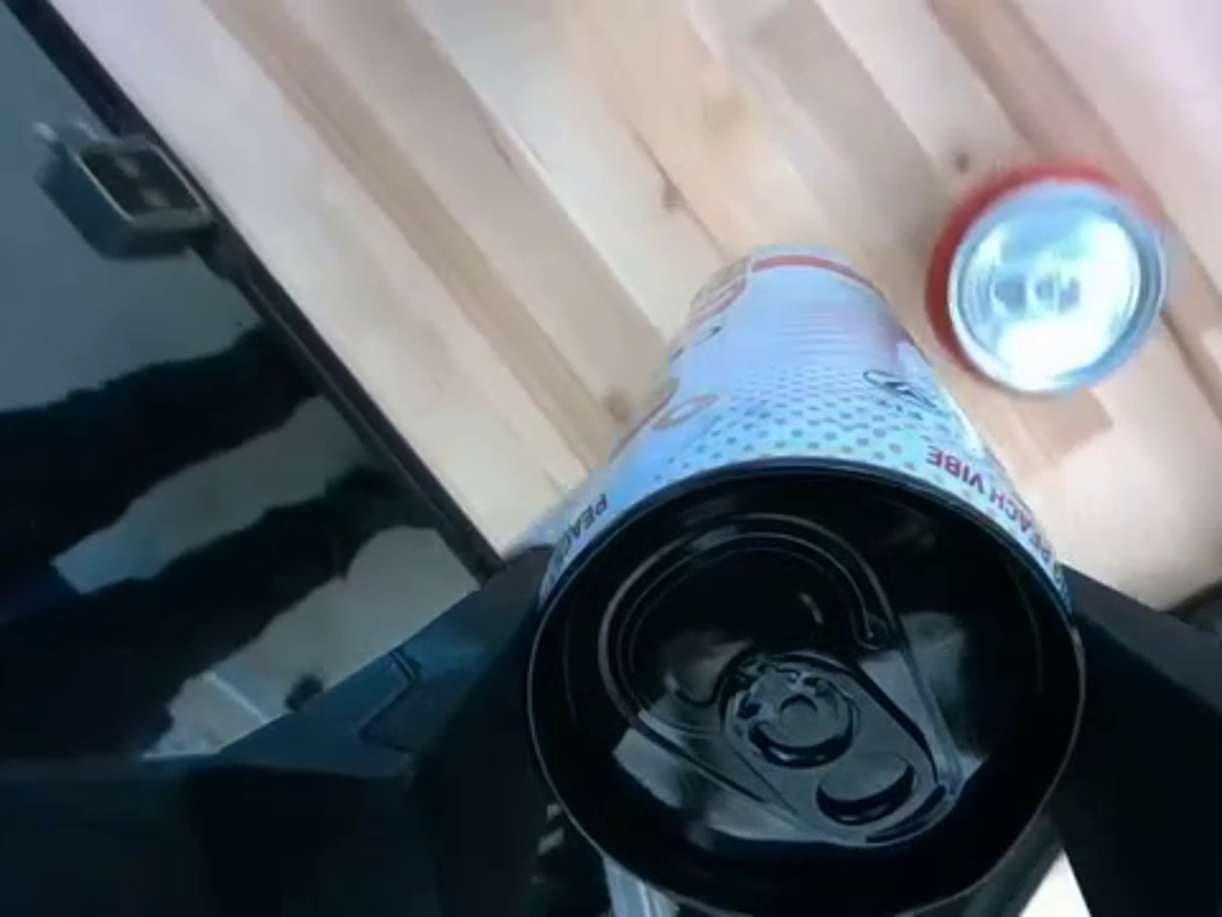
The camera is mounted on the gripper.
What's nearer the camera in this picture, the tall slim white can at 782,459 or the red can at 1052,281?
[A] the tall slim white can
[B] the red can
A

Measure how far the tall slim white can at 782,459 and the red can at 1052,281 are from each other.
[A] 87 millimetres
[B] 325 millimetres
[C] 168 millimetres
C

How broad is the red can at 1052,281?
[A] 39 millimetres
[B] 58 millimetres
B

